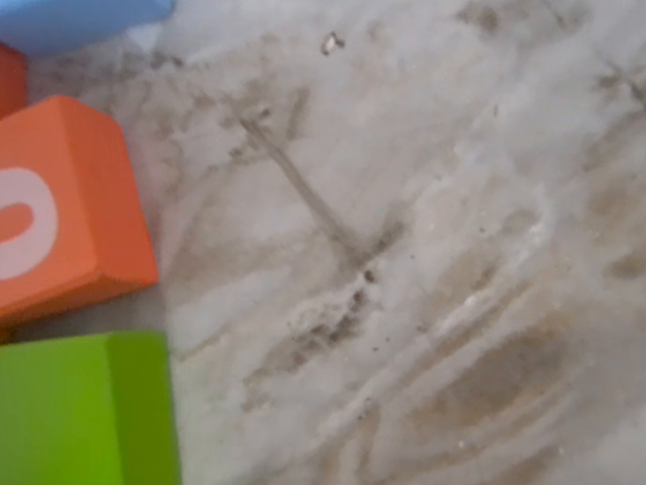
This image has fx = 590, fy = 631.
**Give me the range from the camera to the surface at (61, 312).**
0.117 m.

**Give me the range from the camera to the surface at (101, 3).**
0.116 m.

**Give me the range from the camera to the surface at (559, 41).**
0.096 m.

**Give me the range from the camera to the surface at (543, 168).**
0.094 m.

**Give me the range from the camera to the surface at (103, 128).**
0.117 m.

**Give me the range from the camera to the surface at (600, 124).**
0.092 m.

